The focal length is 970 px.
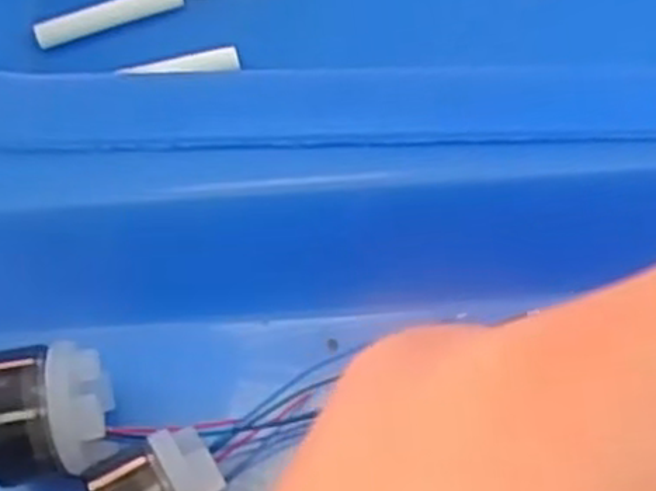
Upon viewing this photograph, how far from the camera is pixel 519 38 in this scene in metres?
0.20

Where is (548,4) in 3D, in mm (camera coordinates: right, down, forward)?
(47, -51, 209)

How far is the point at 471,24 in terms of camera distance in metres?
0.21

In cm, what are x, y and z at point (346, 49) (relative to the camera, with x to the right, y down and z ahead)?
(0.4, -4.0, 20.2)

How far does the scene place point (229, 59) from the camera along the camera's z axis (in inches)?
7.80

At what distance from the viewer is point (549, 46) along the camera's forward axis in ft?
0.67

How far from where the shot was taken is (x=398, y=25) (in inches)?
8.16

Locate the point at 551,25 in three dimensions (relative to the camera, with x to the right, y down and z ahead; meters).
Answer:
(0.047, -0.046, 0.206)

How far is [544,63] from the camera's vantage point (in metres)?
0.20

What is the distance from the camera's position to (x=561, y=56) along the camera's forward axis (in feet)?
0.66

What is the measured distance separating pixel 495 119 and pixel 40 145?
0.09 m

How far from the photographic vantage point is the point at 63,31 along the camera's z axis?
202 mm

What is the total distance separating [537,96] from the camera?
0.20 meters
